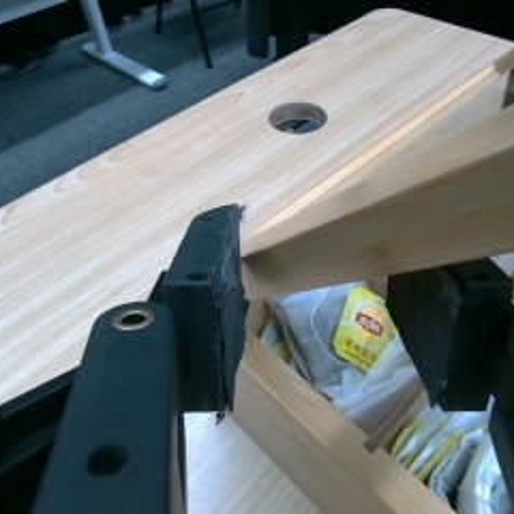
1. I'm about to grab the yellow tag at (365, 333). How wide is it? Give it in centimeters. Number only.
2.3
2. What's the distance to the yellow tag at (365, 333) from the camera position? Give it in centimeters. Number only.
19.3
